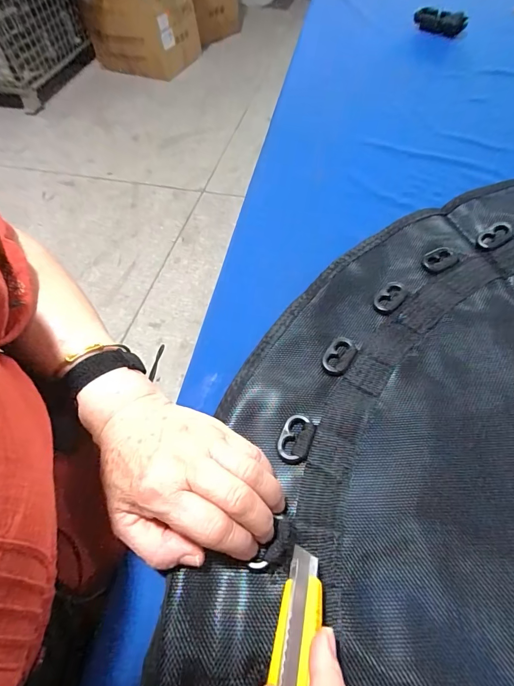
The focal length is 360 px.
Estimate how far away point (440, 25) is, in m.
0.793
